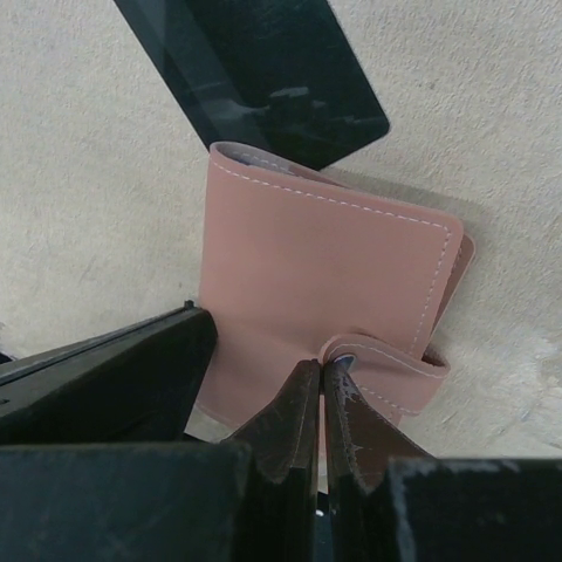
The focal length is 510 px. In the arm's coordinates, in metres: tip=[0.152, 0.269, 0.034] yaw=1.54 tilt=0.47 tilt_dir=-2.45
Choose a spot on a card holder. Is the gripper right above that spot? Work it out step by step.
Card holder: pixel (333, 268)
Where the gripper would land: (351, 328)
Gap right in the picture ≈ -0.001 m
Gap up in the picture ≈ 0.029 m
Picture right, in the arm's axes = (cos(yaw), sin(yaw)) = (cos(1.54), sin(1.54)) = (0.031, 1.000)
Picture up, in the arm's axes = (-sin(yaw), cos(yaw)) = (-1.000, 0.031)
Move = gap right × picture right + gap up × picture up = -0.001 × (0.031, 1.000) + 0.029 × (-1.000, 0.031) = (-0.029, 0.000) m
Goal = tip + move = (0.152, 0.269) + (-0.029, 0.000) = (0.123, 0.269) m
Length of the move = √((-0.029)² + 0.000²) = 0.029 m
Lined up (within 0.02 m)? 0.029 ≥ 0.02, so no
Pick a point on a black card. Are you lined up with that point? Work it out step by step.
Black card: pixel (253, 57)
Where the gripper would land: (351, 328)
Gap right in the picture ≈ -0.028 m
Gap up in the picture ≈ 0.084 m
Picture right, in the arm's axes = (cos(yaw), sin(yaw)) = (cos(1.54), sin(1.54)) = (0.031, 1.000)
Picture up, in the arm's axes = (-sin(yaw), cos(yaw)) = (-1.000, 0.031)
Move = gap right × picture right + gap up × picture up = -0.028 × (0.031, 1.000) + 0.084 × (-1.000, 0.031) = (-0.085, -0.025) m
Goal = tip + move = (0.152, 0.269) + (-0.085, -0.025) = (0.067, 0.244) m
Length of the move = √((-0.085)² + (-0.025)²) = 0.089 m
Lined up (within 0.02 m)? 0.089 ≥ 0.02, so no
